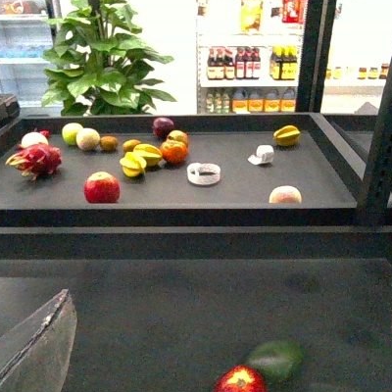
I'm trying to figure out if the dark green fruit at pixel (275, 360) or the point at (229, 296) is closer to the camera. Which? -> the dark green fruit at pixel (275, 360)
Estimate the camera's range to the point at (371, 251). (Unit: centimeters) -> 84.5 cm
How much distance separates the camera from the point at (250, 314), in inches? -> 27.9 in
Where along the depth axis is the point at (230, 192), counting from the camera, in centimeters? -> 111.6 cm
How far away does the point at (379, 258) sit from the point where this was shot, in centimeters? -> 84.3 cm
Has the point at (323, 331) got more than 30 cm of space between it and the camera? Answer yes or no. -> yes
